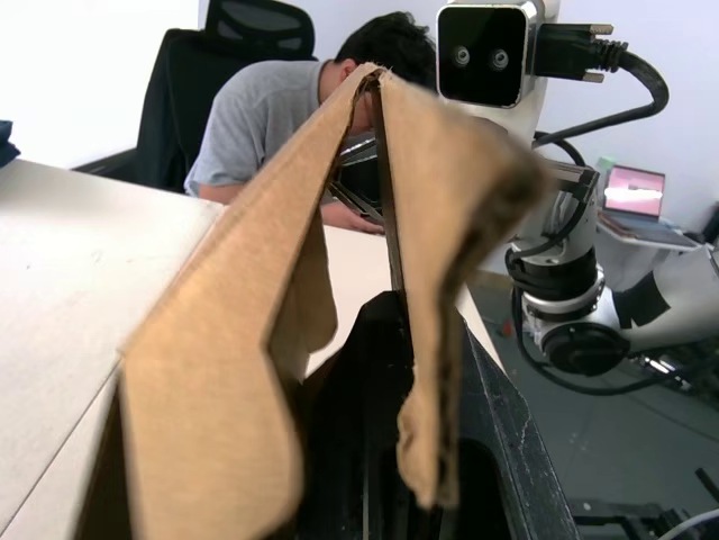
<question>Need depth of the seated person at x=285, y=114 from the camera. Answer in a sentence.</question>
<answer>The seated person at x=285, y=114 appears at a camera distance of 0.973 m.</answer>
<question>From where this photo was taken, how far away is the point at x=69, y=440? Answer in a sentence.</question>
<answer>Relative to the camera, the point at x=69, y=440 sits at a depth of 0.311 m.</answer>
<question>Which lies at a shorter distance from the camera: the point at x=493, y=46 or the point at x=229, y=111? Answer in a sentence.</question>
<answer>Weighing the point at x=493, y=46 against the point at x=229, y=111 for camera distance, the nearer is the point at x=493, y=46.</answer>
<question>Distance, the seated person at x=285, y=114 to the point at x=229, y=111? Answer in a sentence.</question>
<answer>Measured in 3D, the distance from the seated person at x=285, y=114 to the point at x=229, y=111 is 0.120 m.</answer>
<question>What distance separates the point at x=390, y=379 from the camera? Answer in a sentence.</question>
<answer>The distance from the camera to the point at x=390, y=379 comes out to 0.069 m.</answer>
<question>How far away does the point at x=90, y=316 sit from the point where this was shot? Answer in a sentence.</question>
<answer>The depth of the point at x=90, y=316 is 0.421 m.</answer>
<question>How far does the camera sit from the point at x=576, y=213? Answer in a sentence.</question>
<answer>The camera sees the point at x=576, y=213 at a depth of 0.264 m.</answer>
